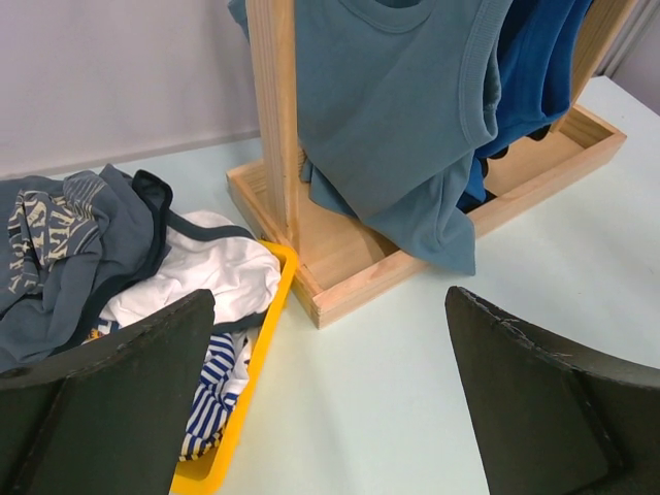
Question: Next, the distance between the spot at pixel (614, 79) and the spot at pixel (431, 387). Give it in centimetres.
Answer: Roughly 83.4 cm in a straight line.

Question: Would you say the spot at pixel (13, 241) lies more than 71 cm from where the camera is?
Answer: No

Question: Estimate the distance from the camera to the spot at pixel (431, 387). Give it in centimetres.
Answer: Around 42.8 cm.

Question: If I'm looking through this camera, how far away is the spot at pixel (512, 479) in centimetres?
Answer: Estimated at 9.6 cm.

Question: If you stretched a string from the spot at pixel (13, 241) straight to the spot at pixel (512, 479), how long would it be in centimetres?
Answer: approx 42.8 cm

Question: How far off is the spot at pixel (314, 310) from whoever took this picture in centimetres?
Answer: 43.9 cm.

